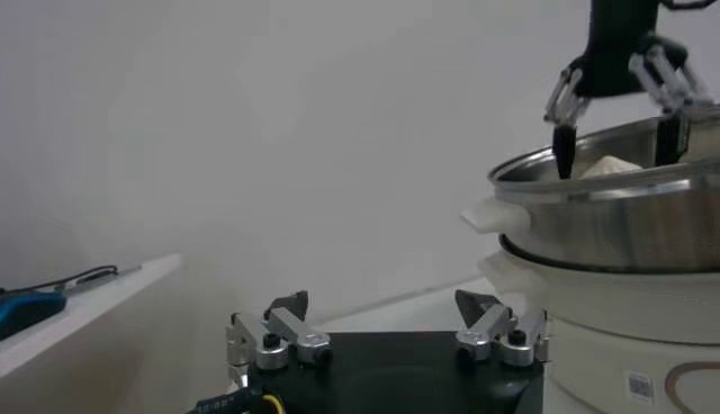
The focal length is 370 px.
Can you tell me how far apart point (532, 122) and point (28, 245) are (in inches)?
36.66

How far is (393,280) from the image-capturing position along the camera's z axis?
27.26 inches

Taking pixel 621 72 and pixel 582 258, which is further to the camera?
pixel 621 72

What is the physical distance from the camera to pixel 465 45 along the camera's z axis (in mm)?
623

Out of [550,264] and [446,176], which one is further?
[446,176]

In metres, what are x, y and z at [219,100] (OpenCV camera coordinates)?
(-0.245, -0.187, 0.628)

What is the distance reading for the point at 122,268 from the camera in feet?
2.217

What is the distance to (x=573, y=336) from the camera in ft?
1.032

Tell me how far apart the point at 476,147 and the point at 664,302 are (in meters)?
0.437

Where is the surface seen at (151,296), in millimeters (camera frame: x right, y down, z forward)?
(-399, 161, 689)

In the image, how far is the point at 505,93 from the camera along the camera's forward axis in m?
0.635

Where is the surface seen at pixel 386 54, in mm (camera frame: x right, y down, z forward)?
(39, -263, 622)

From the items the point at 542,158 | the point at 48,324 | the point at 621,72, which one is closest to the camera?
the point at 621,72

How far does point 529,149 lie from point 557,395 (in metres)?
0.424

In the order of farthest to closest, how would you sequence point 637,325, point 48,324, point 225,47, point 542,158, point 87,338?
point 87,338 → point 225,47 → point 542,158 → point 48,324 → point 637,325

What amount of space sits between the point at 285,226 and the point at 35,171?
44.6cm

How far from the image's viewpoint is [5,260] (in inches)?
26.33

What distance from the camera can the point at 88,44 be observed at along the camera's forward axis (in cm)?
60.7

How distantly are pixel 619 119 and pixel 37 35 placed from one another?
993mm

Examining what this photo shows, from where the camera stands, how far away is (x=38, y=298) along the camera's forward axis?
380mm

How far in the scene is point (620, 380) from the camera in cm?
28.8

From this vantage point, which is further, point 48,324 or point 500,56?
point 500,56

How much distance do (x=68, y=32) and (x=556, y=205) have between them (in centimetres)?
76.9
